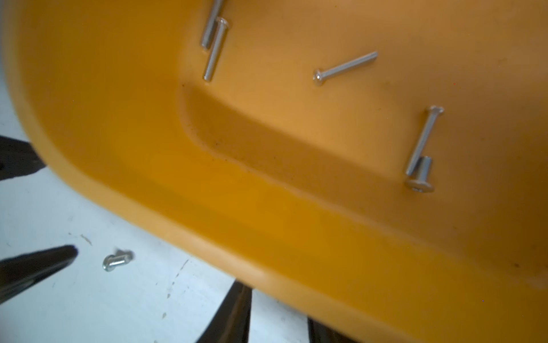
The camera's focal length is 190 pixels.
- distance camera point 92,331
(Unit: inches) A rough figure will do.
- It's about 5 inches away.
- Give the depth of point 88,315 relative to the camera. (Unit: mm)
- 126 millimetres from the camera.
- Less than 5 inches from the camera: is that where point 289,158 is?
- Yes
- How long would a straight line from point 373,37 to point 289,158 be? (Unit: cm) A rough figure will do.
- Around 7 centimetres, point to point.
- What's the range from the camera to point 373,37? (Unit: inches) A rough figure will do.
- Somewhere near 4 inches.
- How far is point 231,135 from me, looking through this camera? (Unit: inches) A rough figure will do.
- Close to 4 inches.
